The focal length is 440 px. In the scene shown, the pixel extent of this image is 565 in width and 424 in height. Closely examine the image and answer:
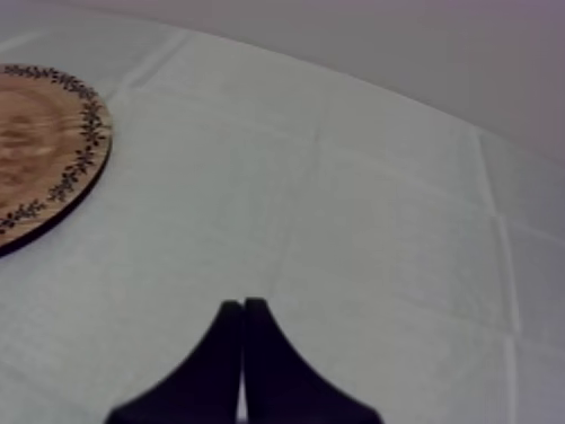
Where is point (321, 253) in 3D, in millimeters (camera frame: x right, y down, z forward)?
(33, 34, 362)

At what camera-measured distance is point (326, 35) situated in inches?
22.98

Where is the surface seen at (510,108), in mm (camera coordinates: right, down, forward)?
(348, -156, 591)

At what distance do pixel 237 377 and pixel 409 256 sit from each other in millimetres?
329

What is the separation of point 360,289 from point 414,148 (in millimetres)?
242

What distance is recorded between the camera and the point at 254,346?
87mm

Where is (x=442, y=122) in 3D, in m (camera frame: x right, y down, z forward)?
(0.228, -0.127, 0.585)

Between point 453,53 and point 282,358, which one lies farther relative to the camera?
point 453,53

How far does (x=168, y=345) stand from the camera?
267 mm

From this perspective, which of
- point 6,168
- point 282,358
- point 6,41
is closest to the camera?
point 282,358

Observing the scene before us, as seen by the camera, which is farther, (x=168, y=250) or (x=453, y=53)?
(x=453, y=53)

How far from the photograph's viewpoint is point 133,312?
0.906 ft

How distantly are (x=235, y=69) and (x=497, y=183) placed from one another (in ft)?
1.209

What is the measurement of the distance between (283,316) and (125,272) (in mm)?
118

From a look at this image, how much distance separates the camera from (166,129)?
425mm

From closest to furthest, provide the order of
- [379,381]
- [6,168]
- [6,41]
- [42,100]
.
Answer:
1. [379,381]
2. [6,168]
3. [42,100]
4. [6,41]

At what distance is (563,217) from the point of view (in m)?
0.505

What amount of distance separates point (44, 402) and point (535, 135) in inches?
27.76

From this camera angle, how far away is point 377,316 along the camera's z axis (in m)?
0.331

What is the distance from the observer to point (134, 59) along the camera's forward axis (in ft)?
1.659

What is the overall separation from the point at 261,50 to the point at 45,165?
0.369 meters

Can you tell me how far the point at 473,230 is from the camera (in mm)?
435

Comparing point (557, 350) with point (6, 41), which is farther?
point (6, 41)
